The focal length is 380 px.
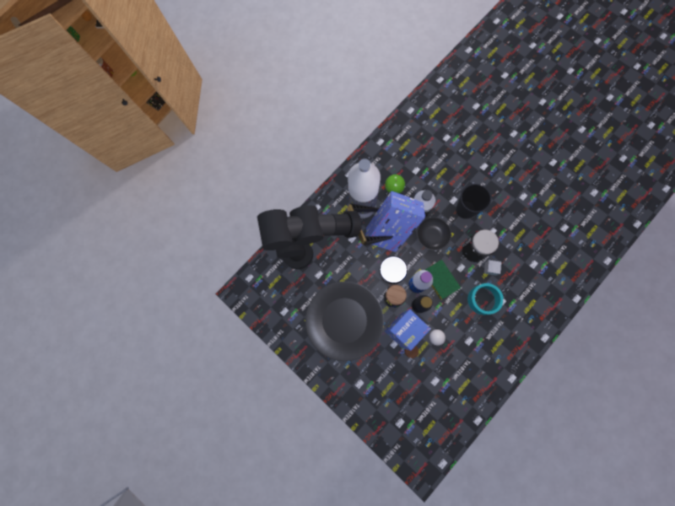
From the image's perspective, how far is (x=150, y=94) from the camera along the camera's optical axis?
219.1 centimetres

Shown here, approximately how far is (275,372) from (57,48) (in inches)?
68.24

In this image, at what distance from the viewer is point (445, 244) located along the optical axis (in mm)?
1193

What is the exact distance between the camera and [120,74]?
2.00 meters

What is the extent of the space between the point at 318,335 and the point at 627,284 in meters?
1.83

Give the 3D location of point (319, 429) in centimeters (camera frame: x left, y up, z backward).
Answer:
(9.4, -91.4, -195.3)

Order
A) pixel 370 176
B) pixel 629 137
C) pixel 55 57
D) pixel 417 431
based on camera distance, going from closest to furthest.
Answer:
pixel 370 176 < pixel 417 431 < pixel 629 137 < pixel 55 57

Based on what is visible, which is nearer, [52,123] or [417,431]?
[417,431]

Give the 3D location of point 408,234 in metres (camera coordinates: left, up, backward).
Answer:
(-0.207, 0.055, -1.095)

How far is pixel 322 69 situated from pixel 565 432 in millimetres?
2461

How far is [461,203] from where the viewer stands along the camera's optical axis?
1129mm

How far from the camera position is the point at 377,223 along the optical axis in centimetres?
108.5

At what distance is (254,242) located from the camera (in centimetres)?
218.3

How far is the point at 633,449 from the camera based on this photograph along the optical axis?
6.102 feet

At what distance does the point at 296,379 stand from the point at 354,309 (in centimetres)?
100.6

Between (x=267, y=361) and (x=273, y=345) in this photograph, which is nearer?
(x=273, y=345)

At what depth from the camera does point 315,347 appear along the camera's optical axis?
1150 millimetres
